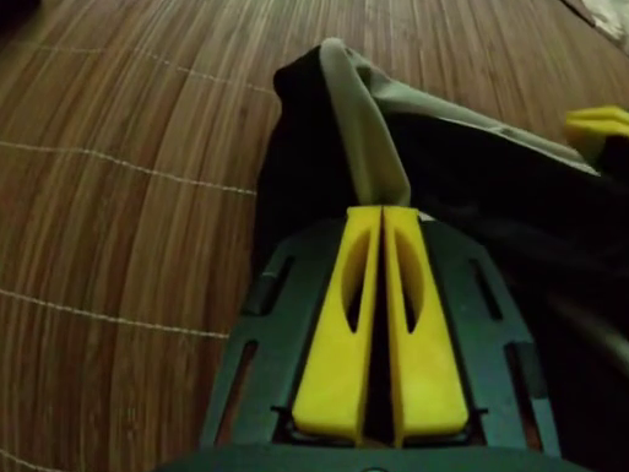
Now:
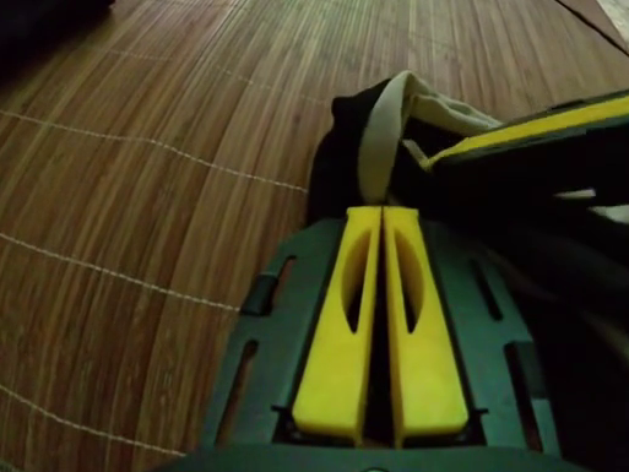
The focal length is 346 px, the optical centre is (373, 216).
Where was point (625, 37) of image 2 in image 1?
[589, 7]
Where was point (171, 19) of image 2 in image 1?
[105, 3]
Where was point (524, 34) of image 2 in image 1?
[486, 6]
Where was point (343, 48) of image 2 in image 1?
[294, 27]
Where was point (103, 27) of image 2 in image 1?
[33, 20]
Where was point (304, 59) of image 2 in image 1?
[251, 42]
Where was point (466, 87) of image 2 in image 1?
[426, 66]
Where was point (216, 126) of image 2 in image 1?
[155, 127]
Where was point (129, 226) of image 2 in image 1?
[70, 250]
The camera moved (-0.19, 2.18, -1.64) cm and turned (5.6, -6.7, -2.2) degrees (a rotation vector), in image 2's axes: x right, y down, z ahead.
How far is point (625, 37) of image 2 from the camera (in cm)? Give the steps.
In image 1: (589, 7)
Lens distortion: too large to triangulate
Depth ≈ 84.8 cm
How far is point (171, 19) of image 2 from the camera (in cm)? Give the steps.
In image 1: (105, 3)
Lens distortion: too large to triangulate
Depth ≈ 25.6 cm
